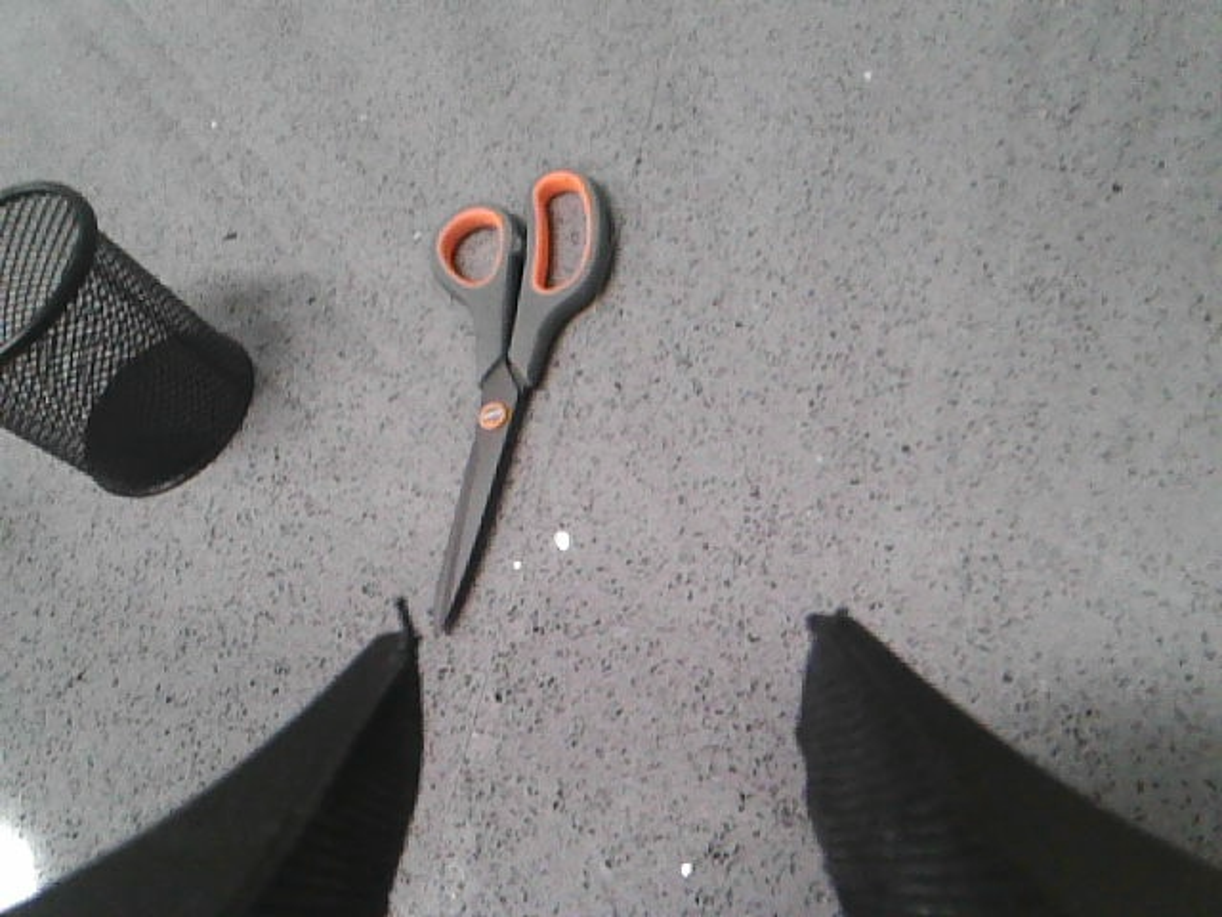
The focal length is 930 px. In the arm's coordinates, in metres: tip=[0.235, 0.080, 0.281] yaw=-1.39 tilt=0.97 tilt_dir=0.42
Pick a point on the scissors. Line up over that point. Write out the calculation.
Scissors: at (520, 306)
Where the gripper would land: (833, 871)
Error right in the picture ≈ -0.086 m
Error up in the picture ≈ 0.205 m
Picture right, in the arm's axes = (cos(yaw), sin(yaw)) = (cos(-1.39), sin(-1.39)) = (0.180, -0.984)
Picture up, in the arm's axes = (-sin(yaw), cos(yaw)) = (0.984, 0.180)
Move = error right · picture right + error up · picture up = -0.086 · (0.180, -0.984) + 0.205 · (0.984, 0.180) = (0.186, 0.122) m
Goal = tip + move = (0.235, 0.080) + (0.186, 0.122) = (0.421, 0.202) m
Length of the move = √(0.186² + 0.122²) = 0.222 m
Lined up before the move (within 0.02 m)? 0.222 ≥ 0.02, so no
